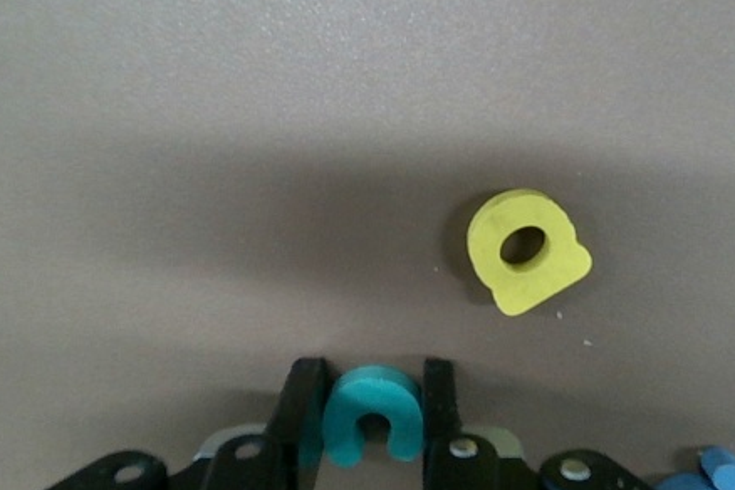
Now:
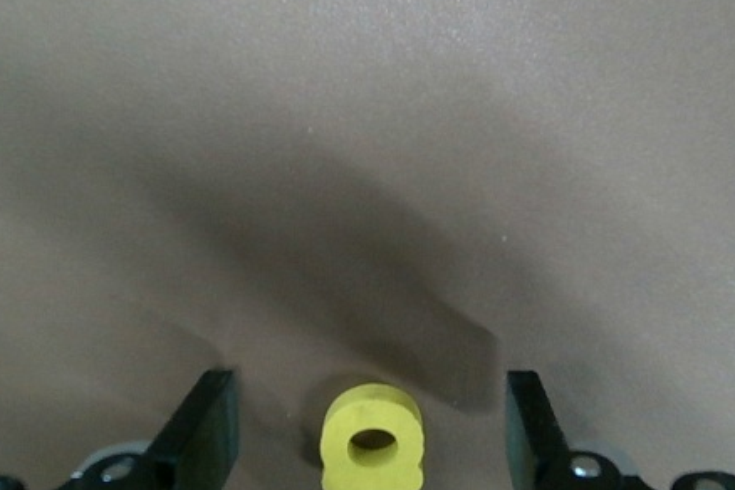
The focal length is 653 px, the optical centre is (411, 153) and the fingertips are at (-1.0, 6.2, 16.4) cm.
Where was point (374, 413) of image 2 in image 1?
[507, 216]
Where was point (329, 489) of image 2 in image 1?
[508, 308]
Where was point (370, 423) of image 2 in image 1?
[509, 227]
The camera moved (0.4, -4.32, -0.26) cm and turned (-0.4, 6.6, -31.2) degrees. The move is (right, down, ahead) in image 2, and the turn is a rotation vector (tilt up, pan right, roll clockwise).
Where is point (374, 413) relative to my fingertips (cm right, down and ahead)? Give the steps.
Same point in image 1: (507, 216)
Lens distortion: small
Without the rotation = (507, 216) rotated by (0.4, -6.6, 31.2) degrees = (390, 232)
Disparity in y = 232 - 413 = -181 px
Pixels from centre = 232 - 153 = 79 px
Depth = (focal length * move down - pixels from centre * move ahead) / disparity = (653 * (-4.32) - 79 * (-0.26)) / (-181) = (-2820.96 - (-20.54)) / (-181) = -2800.42 / (-181) = 15.5 cm
Right of the camera = (x - centre x) * depth / focal length = (374 - 411) * 15.5 / 653 = -0.9 cm
Down from the camera = (y - centre y) * depth / focal length = (413 - 153) * 15.5 / 653 = 6.2 cm
From the fingertips = (right, down, depth) - fingertips = (-0.9, 6.2, 15.5) - (-1.0, 6.2, 16.4) = (0.1, 0.0, -0.9) cm
If I closed now, would that point be between the fingertips? yes
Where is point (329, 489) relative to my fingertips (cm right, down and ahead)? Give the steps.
Same point in image 1: (508, 308)
Lens distortion: small
Without the rotation = (508, 308) rotated by (0.4, -6.6, 31.2) degrees = (343, 311)
Disparity in y = 311 - 489 = -178 px
Pixels from centre = 311 - 153 = 158 px
Depth = (focal length * move down - pixels from centre * move ahead) / disparity = (653 * (-4.32) - 158 * (-0.26)) / (-178) = (-2820.96 - (-41.08)) / (-178) = -2779.88 / (-178) = 15.6 cm
Right of the camera = (x - centre x) * depth / focal length = (329 - 411) * 15.6 / 653 = -2.0 cm
Down from the camera = (y - centre y) * depth / focal length = (489 - 153) * 15.6 / 653 = 8.0 cm
From the fingertips = (right, down, depth) - fingertips = (-2.0, 8.0, 15.6) - (-1.0, 6.2, 16.4) = (-1.0, 1.8, -0.8) cm
If I closed now, would that point be between the fingertips? maybe
